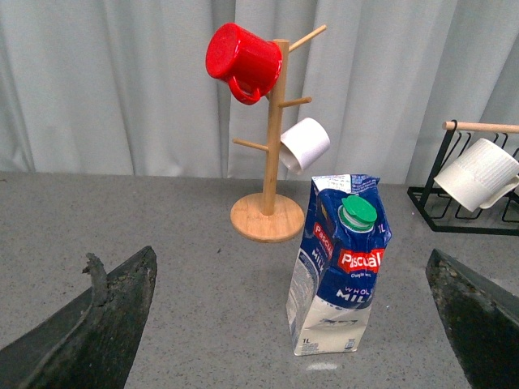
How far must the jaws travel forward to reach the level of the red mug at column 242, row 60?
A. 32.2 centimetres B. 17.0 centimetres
A
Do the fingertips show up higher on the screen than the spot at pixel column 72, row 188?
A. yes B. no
B
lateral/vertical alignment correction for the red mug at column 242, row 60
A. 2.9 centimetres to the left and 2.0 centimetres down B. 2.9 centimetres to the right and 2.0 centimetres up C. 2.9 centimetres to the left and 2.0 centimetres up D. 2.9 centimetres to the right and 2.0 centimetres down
C
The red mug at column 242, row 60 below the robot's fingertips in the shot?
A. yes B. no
B
